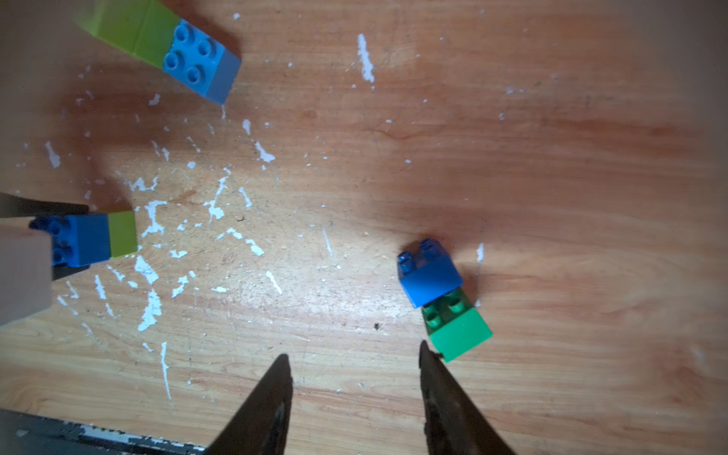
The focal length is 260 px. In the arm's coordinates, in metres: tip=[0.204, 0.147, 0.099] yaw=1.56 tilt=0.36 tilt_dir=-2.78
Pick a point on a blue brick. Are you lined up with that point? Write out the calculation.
Blue brick: pixel (430, 277)
Where the gripper would land: (375, 280)
Error right in the image ≈ 0.034 m
Error up in the image ≈ 0.015 m
Image right, in the arm's axes = (cos(yaw), sin(yaw)) = (cos(1.56), sin(1.56)) = (0.011, 1.000)
Image up, in the arm's axes = (-sin(yaw), cos(yaw)) = (-1.000, 0.011)
Move = error right × image right + error up × image up = 0.034 × (0.011, 1.000) + 0.015 × (-1.000, 0.011) = (-0.015, 0.034) m
Goal = tip + move = (0.204, 0.147) + (-0.015, 0.034) = (0.189, 0.181) m
Distance to move = √((-0.015)² + 0.034²) = 0.037 m
Lined up (within 0.02 m)? 0.037 ≥ 0.02, so no
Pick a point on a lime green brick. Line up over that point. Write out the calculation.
Lime green brick: pixel (122, 226)
Where the gripper would land: (375, 280)
Error right in the image ≈ -0.192 m
Error up in the image ≈ 0.033 m
Image right, in the arm's axes = (cos(yaw), sin(yaw)) = (cos(1.56), sin(1.56)) = (0.011, 1.000)
Image up, in the arm's axes = (-sin(yaw), cos(yaw)) = (-1.000, 0.011)
Move = error right × image right + error up × image up = -0.192 × (0.011, 1.000) + 0.033 × (-1.000, 0.011) = (-0.035, -0.192) m
Goal = tip + move = (0.204, 0.147) + (-0.035, -0.192) = (0.169, -0.045) m
Distance to move = √((-0.035)² + (-0.192)²) = 0.195 m
Already lined up (within 0.02 m)? 0.195 ≥ 0.02, so no
